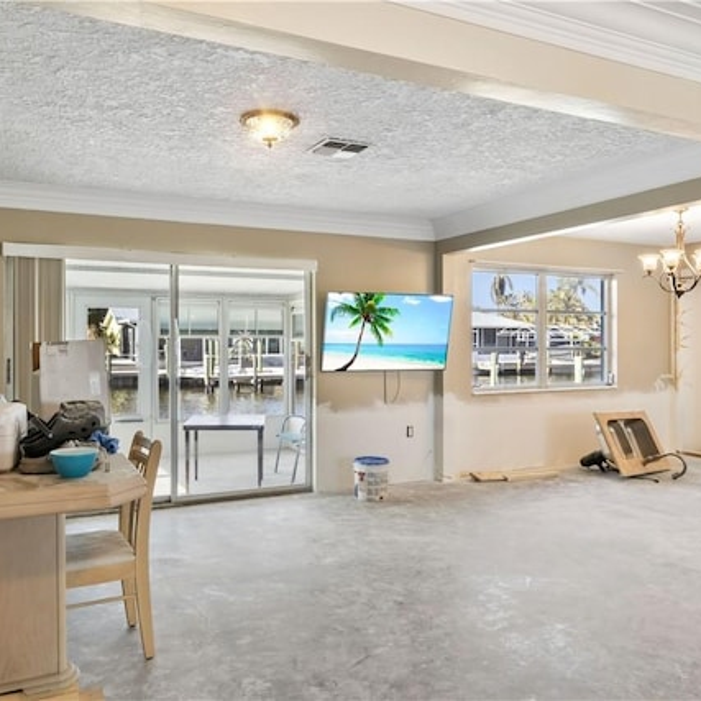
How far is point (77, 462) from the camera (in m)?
1.824
